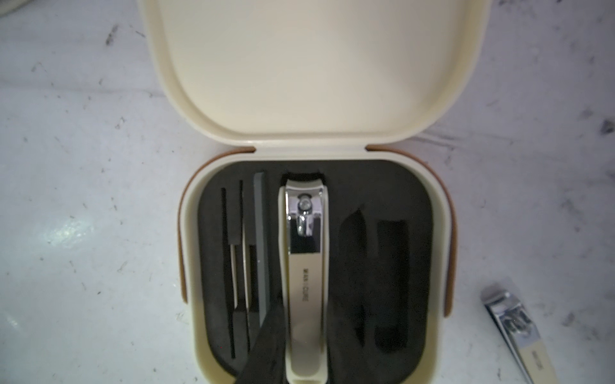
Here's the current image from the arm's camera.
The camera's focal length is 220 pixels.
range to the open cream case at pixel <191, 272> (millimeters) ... 92
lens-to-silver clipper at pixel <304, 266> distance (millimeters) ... 84
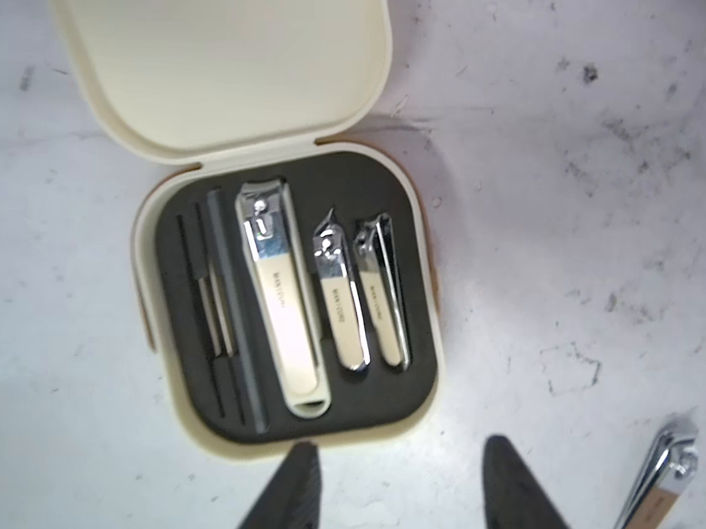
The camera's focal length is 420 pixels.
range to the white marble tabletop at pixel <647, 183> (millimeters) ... 147
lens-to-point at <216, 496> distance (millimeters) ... 201
